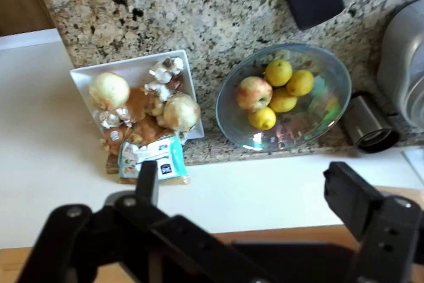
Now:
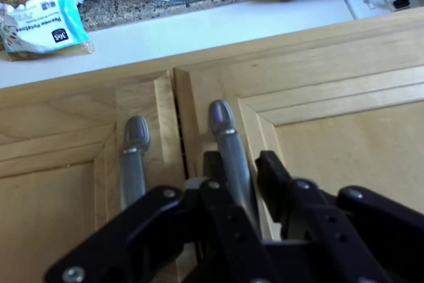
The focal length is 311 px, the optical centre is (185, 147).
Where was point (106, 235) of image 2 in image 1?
on the gripper
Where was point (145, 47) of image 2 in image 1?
[232, 184]
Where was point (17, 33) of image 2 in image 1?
[136, 165]
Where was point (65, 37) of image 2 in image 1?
[170, 171]
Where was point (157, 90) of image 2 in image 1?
hidden
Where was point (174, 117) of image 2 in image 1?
hidden
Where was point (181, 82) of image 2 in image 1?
hidden
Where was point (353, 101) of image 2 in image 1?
out of view
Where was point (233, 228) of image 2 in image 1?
on the gripper
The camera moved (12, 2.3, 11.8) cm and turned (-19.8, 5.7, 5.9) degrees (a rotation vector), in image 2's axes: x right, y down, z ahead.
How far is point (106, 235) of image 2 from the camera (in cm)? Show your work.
Match in image 1: it moves with the camera, so can't triangulate
Depth by eye ≈ 9.6 cm
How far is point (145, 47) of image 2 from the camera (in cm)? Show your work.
Match in image 1: (232, 184)
Lens distortion: small
Corrected for the turn = (232, 184) rotated by (19.8, -5.7, -5.9) degrees = (199, 72)
Parallax in x = 199 - 145 = 54 px
Pixels from centre = 199 - 185 = 14 px
Depth = (focal length * move right - pixels from centre * move ahead) / parallax = (311 * 12 - 14 * 11.8) / 54 = (3732 - 165.2) / 54 = 3566.8 / 54 = 66.1 cm
